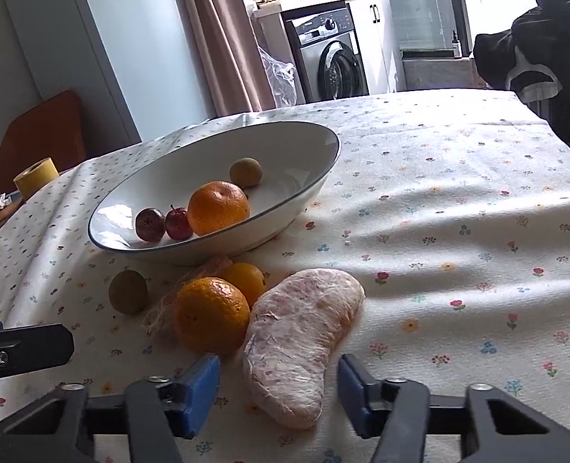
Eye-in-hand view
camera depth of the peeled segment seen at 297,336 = 17.3 centimetres
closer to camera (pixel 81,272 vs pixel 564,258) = Pixel 564,258
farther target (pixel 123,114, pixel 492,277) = Pixel 123,114
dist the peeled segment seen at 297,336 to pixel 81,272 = 22.7 centimetres
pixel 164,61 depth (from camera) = 112.9 centimetres
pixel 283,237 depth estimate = 27.1 centimetres
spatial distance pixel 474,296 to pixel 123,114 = 111.8 centimetres
